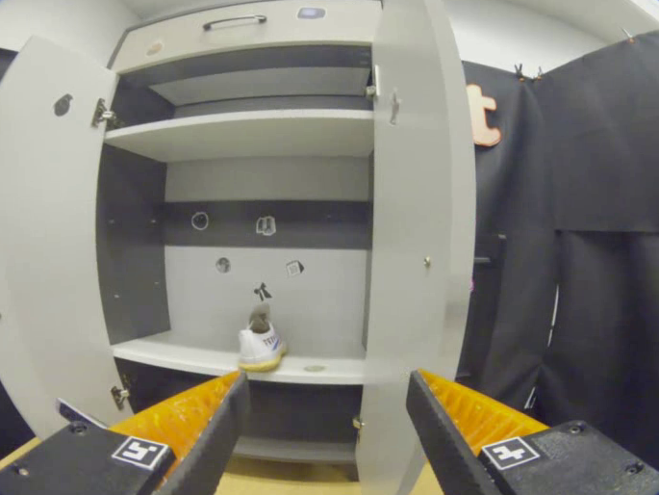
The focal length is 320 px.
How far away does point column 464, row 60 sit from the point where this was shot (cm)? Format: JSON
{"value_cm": 94.2}
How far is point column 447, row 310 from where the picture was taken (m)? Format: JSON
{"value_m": 0.167}
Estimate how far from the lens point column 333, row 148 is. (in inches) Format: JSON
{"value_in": 23.7}
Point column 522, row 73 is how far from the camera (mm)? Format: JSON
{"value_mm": 934}
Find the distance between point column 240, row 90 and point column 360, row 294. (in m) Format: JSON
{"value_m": 0.619}
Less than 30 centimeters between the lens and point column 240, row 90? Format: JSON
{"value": false}
